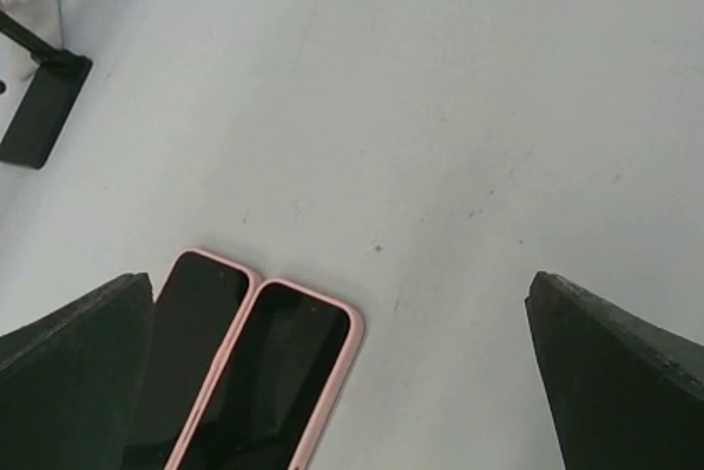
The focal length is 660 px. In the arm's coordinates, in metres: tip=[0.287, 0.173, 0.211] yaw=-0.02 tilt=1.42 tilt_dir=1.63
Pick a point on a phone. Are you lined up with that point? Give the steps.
Phone: pixel (260, 417)
Going straight down, the gripper lands at: (542, 432)
Error right in the image ≈ -0.151 m
Error up in the image ≈ 0.021 m
Image right, in the arm's axes = (cos(yaw), sin(yaw)) = (cos(-0.02), sin(-0.02)) = (1.000, -0.020)
Image up, in the arm's axes = (-sin(yaw), cos(yaw)) = (0.020, 1.000)
Move = error right * image right + error up * image up = -0.151 * (1.000, -0.020) + 0.021 * (0.020, 1.000) = (-0.151, 0.024) m
Target = tip + move = (0.287, 0.173) + (-0.151, 0.024) = (0.136, 0.197) m
Distance to move = sqrt((-0.151)^2 + 0.024^2) = 0.153 m
Lined up (within 0.02 m)? 0.153 >= 0.02, so no
